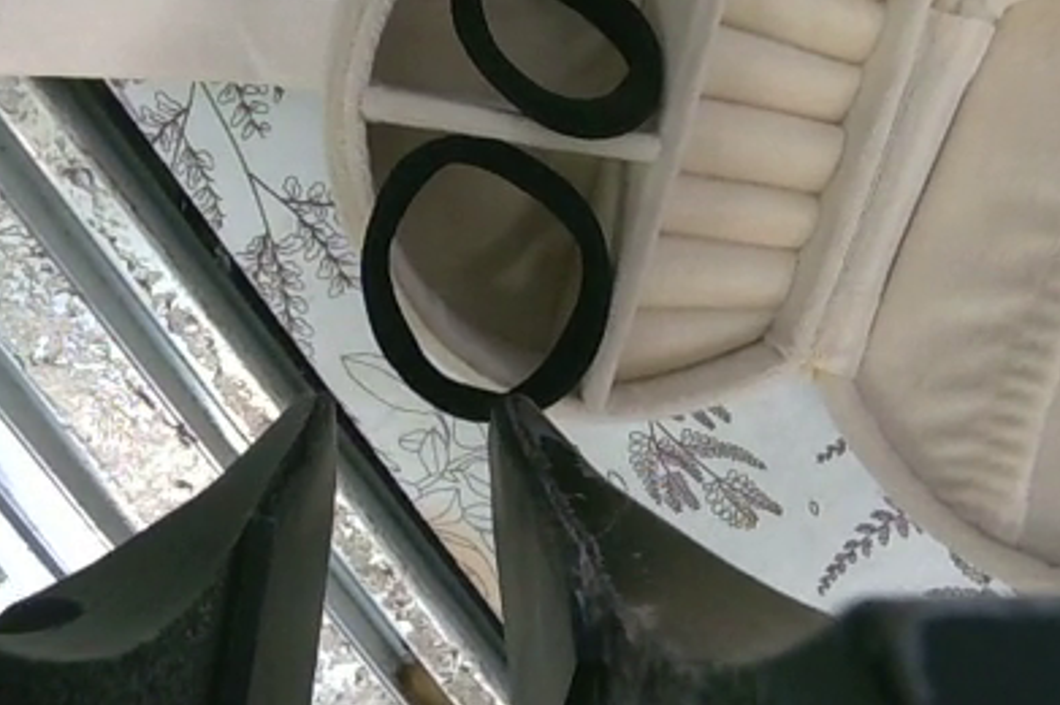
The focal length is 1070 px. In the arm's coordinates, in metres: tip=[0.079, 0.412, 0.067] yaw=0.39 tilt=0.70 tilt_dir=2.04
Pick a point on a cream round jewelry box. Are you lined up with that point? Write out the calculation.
Cream round jewelry box: pixel (980, 210)
Where the gripper would land if lowered straight down: (419, 394)
Gap right in the image ≈ 0.088 m
Gap up in the image ≈ 0.027 m
Image right, in the arm's axes = (cos(yaw), sin(yaw)) = (cos(0.39), sin(0.39)) = (0.925, 0.380)
Image up, in the arm's axes = (-sin(yaw), cos(yaw)) = (-0.380, 0.925)
Move = gap right · image right + gap up · image up = 0.088 · (0.925, 0.380) + 0.027 · (-0.380, 0.925) = (0.071, 0.058) m
New position = tip + move = (0.079, 0.412) + (0.071, 0.058) = (0.150, 0.470) m
Distance to move = √(0.071² + 0.058²) = 0.092 m
Lined up (within 0.02 m)? 0.092 ≥ 0.02, so no
